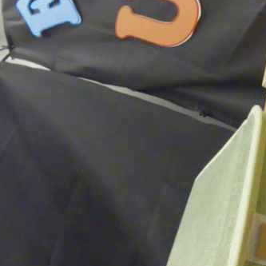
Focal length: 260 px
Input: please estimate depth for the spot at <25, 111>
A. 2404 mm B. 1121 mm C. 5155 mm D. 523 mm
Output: B
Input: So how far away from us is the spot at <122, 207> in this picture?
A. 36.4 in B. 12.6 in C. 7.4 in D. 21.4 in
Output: A
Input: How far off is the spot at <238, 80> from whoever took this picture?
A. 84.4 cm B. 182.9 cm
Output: A
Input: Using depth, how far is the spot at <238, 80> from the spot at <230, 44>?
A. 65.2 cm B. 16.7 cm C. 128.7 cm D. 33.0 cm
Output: B
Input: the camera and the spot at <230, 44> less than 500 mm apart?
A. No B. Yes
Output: A
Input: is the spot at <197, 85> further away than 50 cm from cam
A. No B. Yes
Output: B
